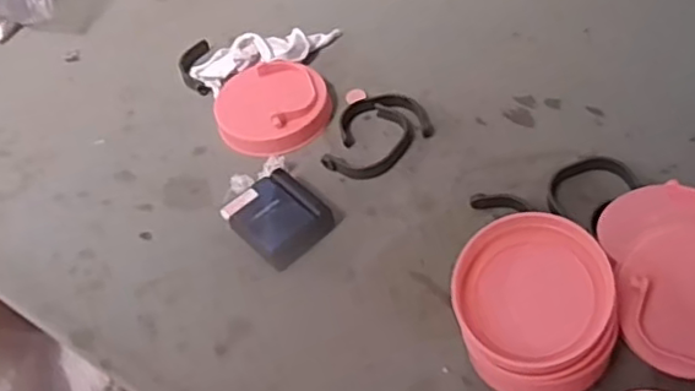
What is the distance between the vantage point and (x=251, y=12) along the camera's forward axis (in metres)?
0.726

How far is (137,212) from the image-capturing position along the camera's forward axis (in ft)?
1.949

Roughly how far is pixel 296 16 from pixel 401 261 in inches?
12.29

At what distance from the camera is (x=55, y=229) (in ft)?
1.958

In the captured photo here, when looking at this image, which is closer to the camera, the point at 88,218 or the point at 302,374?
the point at 302,374

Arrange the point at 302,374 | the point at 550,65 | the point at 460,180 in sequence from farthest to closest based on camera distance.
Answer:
the point at 550,65 > the point at 460,180 > the point at 302,374

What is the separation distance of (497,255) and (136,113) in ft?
1.235

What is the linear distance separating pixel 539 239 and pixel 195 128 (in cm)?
33.7

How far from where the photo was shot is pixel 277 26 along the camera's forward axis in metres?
0.702

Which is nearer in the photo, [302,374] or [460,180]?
[302,374]

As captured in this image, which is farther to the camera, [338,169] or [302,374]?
[338,169]

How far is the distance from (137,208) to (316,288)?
0.171 meters

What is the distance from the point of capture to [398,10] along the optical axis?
2.311 feet

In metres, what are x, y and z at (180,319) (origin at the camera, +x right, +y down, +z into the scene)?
(-0.109, 0.083, 0.528)

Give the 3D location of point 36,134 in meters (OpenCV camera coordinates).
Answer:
(-0.263, -0.058, 0.673)

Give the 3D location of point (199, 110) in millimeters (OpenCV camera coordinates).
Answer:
(-126, -78, 649)

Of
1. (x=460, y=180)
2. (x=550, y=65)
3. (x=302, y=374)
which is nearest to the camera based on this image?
(x=302, y=374)

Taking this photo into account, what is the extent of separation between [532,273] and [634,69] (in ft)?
0.923

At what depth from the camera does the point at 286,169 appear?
577 mm

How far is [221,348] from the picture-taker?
0.509 meters

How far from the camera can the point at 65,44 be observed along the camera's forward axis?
739mm

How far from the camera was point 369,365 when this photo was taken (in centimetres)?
47.8

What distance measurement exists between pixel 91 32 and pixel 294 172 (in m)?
0.303
